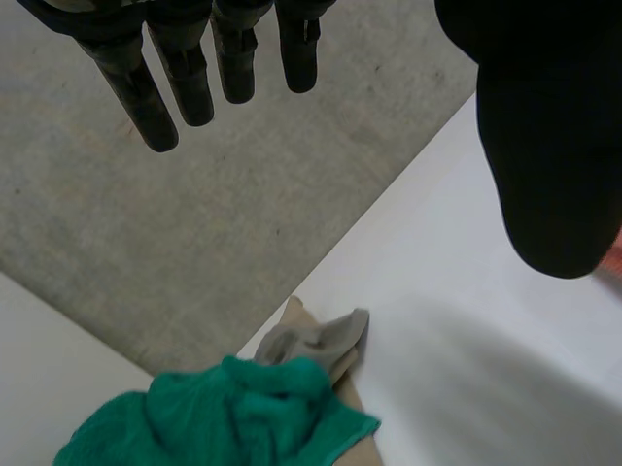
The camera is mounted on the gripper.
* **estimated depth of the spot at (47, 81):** 60.4 centimetres.
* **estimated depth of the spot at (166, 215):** 67.2 centimetres.
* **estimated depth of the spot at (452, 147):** 61.3 centimetres.
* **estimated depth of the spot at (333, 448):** 29.7 centimetres.
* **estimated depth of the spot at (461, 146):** 58.6 centimetres.
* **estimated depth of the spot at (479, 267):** 35.1 centimetres.
